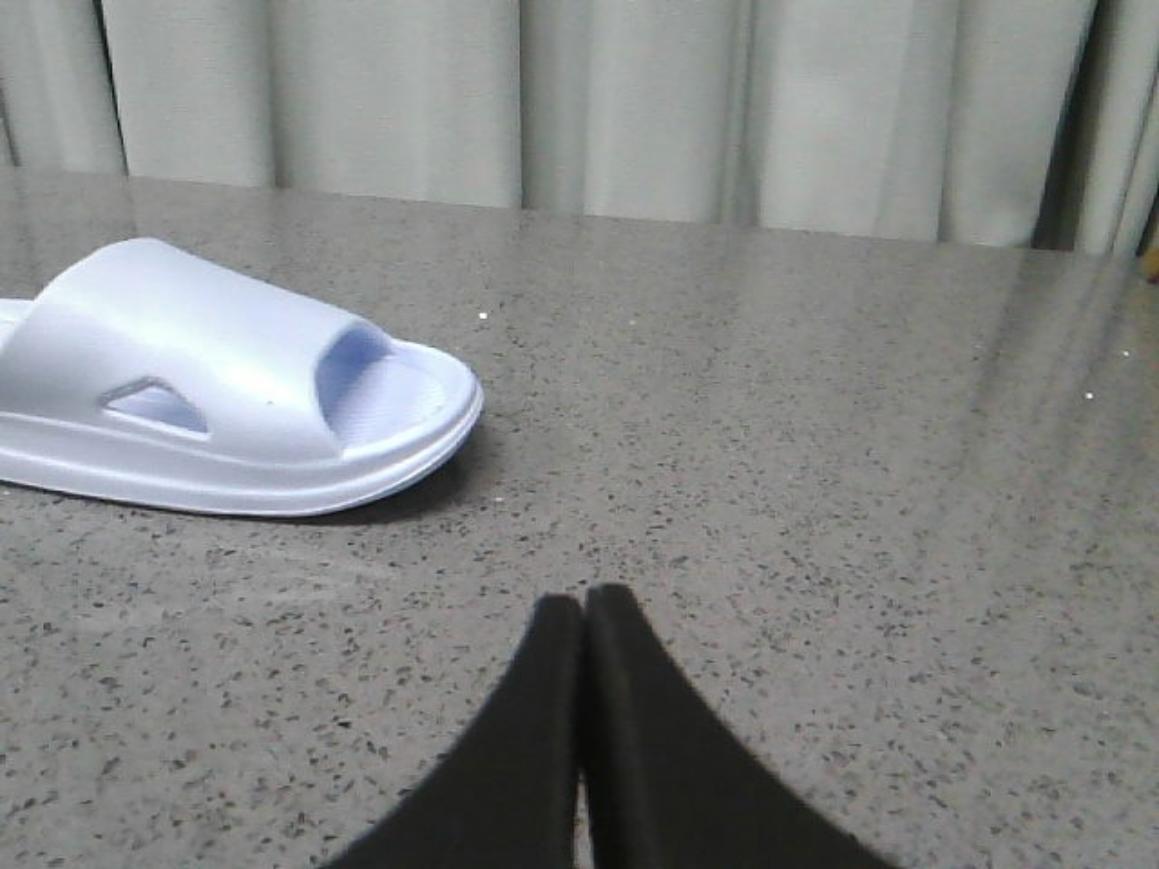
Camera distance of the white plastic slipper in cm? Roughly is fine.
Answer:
26 centimeters
